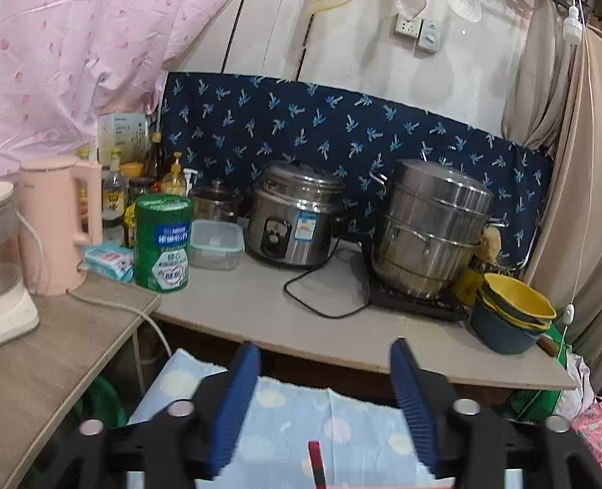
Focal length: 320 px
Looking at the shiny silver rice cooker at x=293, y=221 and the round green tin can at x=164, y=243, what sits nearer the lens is the round green tin can.
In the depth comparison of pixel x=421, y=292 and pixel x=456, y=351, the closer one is pixel x=456, y=351.
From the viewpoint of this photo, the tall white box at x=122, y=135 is 874 mm away.
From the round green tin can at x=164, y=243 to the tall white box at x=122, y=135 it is 546 mm.
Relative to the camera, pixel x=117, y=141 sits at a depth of 844 mm.
